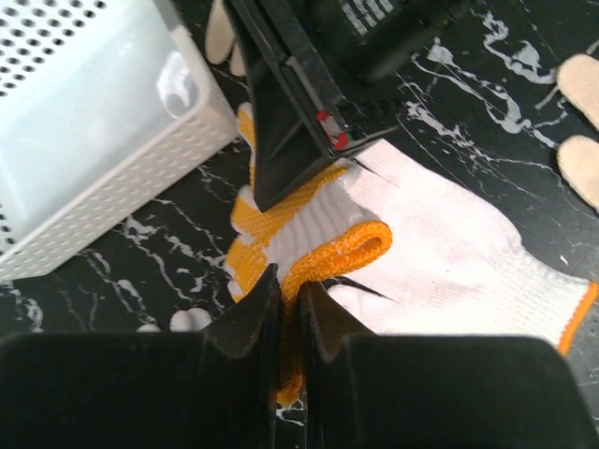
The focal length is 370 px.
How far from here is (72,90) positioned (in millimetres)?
385

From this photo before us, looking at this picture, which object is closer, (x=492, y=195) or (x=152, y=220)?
(x=492, y=195)

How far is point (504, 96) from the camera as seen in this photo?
274 millimetres

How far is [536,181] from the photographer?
266mm

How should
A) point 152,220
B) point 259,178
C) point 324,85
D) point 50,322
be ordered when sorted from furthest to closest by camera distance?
point 50,322 → point 152,220 → point 259,178 → point 324,85

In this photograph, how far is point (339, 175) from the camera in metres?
0.196

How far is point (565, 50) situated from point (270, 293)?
11.72 inches

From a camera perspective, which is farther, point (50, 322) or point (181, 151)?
point (50, 322)

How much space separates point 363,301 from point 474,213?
4.18 inches

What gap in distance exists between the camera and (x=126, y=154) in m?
0.365

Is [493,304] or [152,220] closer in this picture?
[493,304]

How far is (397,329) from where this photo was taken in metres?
0.281

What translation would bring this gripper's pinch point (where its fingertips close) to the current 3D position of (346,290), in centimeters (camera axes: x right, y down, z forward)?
(4.4, 3.2, 14.6)

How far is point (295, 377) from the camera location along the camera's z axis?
116mm

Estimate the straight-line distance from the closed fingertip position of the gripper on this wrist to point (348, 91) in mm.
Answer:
82

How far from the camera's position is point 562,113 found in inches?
10.37

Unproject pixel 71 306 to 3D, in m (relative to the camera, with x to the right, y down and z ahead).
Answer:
(-0.230, 0.082, 0.379)

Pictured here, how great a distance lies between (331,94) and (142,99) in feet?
0.900

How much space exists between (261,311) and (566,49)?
309 millimetres

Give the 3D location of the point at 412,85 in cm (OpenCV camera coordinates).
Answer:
(9.7, -11.5, 29.4)

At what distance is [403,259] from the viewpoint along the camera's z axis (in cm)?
28.4

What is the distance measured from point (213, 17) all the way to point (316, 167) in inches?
9.59

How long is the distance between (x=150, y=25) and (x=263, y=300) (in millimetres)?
368

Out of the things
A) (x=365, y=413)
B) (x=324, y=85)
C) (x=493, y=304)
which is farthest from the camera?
(x=493, y=304)

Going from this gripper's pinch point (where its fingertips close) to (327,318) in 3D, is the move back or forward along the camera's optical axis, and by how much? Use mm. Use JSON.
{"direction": "back", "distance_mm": 59}

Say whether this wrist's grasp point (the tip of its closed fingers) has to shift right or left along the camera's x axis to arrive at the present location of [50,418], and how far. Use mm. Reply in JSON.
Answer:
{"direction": "left", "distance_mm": 19}

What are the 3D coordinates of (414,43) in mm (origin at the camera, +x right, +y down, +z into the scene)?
(52, -79, 157)
